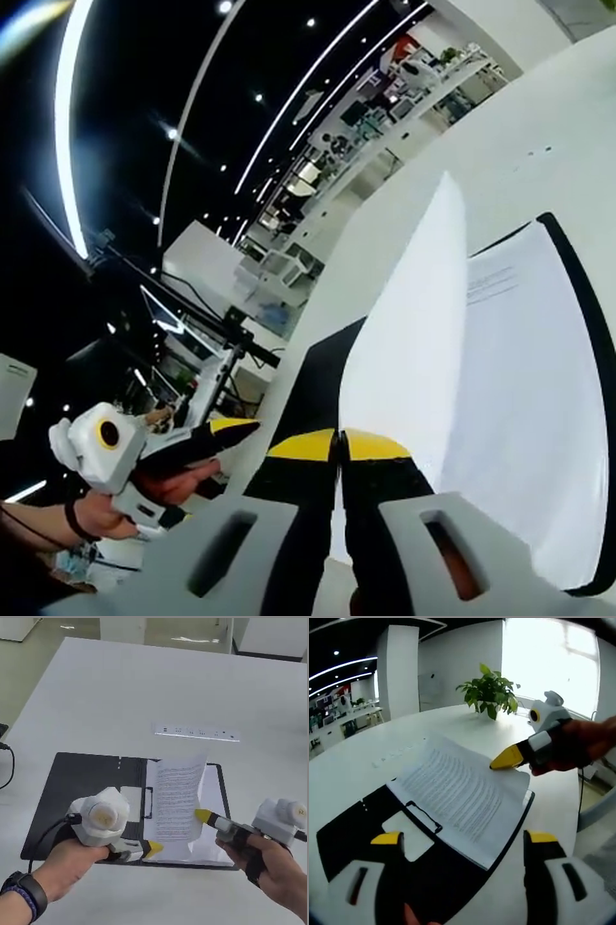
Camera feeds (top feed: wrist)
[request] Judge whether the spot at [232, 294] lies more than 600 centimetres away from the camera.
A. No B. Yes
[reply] A
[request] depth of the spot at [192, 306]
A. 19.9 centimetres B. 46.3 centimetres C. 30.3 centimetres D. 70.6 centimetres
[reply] D
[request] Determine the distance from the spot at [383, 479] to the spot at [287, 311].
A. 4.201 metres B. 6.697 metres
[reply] A
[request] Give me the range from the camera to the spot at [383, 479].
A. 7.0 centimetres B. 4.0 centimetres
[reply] A
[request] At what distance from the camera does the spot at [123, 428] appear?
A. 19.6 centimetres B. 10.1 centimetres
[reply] A
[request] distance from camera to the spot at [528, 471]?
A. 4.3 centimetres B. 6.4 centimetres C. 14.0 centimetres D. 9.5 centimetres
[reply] D
